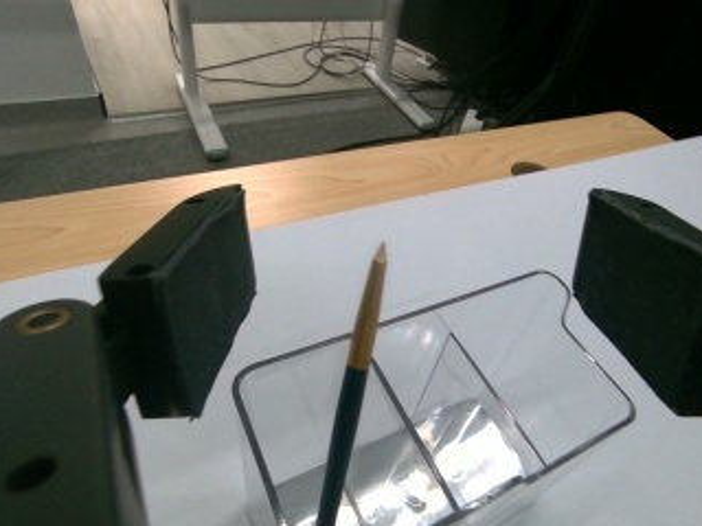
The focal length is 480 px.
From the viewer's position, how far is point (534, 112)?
1.46 m

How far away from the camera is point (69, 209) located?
0.35 m

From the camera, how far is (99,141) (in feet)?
4.82

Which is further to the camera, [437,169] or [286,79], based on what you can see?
[286,79]

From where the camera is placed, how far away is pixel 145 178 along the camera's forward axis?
138.3 cm

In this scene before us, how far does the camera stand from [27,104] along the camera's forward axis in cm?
142.4

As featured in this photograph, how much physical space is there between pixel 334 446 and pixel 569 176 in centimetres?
37.1

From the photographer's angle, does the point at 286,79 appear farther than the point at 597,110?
Yes

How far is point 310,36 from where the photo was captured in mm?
2232

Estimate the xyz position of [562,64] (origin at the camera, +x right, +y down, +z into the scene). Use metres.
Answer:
(0.616, -0.578, 1.335)

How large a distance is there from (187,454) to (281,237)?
15.2 cm

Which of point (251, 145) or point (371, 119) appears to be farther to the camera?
point (371, 119)

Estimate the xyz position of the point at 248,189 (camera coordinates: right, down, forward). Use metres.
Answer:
(-0.082, -0.059, 0.393)

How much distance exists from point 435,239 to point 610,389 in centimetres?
19.1

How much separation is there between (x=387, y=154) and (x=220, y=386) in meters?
0.29

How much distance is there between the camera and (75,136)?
1.47m

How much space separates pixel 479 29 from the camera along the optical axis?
1.67m

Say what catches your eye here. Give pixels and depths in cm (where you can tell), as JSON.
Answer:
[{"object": "clear organizer", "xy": [439, 428]}, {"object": "pencil", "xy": [354, 384], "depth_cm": 15.1}]
